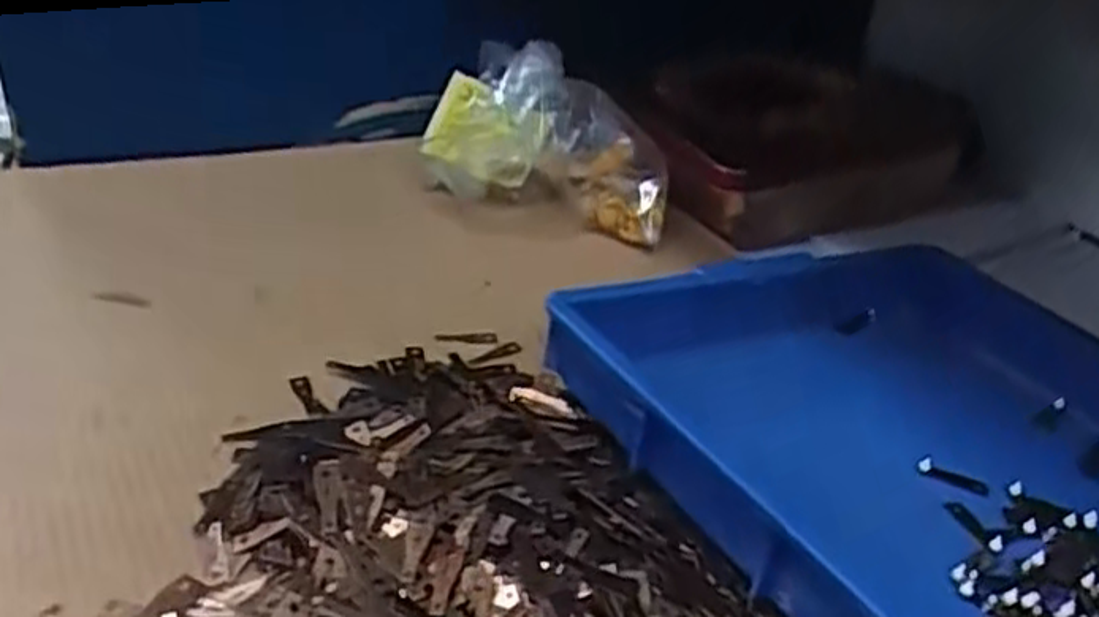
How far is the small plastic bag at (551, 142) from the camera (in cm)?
67.9
